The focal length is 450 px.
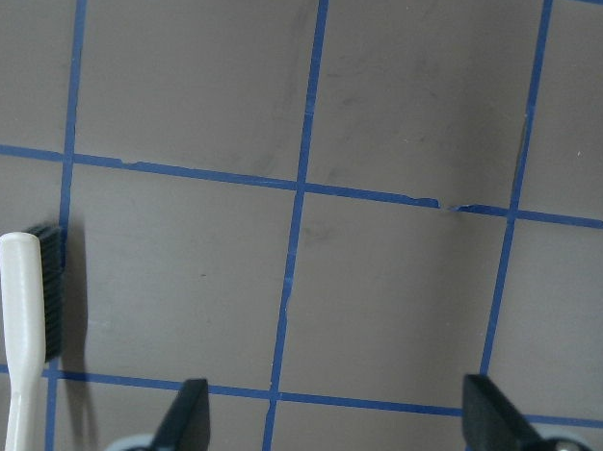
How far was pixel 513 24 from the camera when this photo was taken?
46.7cm

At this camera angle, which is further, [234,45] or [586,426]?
[586,426]

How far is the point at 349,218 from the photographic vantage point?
48.4 cm

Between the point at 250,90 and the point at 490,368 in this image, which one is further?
the point at 490,368

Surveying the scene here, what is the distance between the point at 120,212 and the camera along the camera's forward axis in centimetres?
47.3

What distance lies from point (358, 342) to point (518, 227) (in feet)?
0.722

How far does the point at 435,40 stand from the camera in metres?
0.465

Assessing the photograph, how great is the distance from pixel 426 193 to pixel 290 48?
0.211m

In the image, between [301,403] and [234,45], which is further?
[301,403]

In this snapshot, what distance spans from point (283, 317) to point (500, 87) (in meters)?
0.342

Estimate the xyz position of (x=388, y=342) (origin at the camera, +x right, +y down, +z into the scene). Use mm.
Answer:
(99, 133, 503)

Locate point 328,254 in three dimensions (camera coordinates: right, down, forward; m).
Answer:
(0.030, 0.032, 0.488)

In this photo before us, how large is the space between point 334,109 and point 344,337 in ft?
0.823

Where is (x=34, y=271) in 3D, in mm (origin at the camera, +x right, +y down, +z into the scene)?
(-255, 44, 425)

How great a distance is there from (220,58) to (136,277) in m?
0.249

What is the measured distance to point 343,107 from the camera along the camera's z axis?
1.541 ft

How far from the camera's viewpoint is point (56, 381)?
49.2 centimetres

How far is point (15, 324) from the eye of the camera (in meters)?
0.425

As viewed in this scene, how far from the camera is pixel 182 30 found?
17.83 inches

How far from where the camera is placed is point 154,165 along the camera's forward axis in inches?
18.45

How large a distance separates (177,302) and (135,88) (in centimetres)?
23.0
